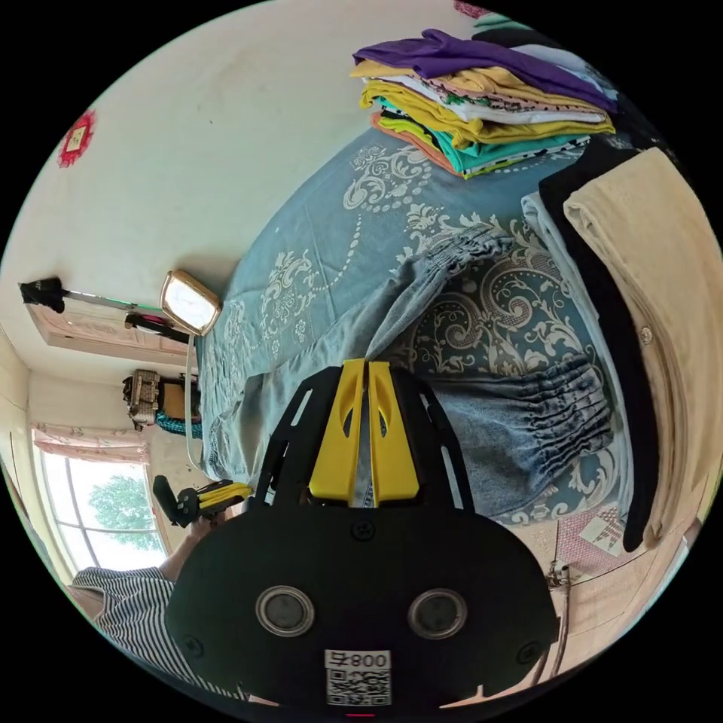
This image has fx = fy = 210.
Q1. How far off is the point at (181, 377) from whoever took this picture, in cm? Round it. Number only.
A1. 204

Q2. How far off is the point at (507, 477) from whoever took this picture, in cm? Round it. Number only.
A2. 19

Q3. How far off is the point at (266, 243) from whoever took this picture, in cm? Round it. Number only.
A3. 67

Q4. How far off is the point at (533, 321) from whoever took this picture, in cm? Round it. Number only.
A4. 20

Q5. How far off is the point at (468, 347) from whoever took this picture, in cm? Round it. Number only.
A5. 24

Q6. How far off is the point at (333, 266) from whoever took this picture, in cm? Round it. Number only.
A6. 42

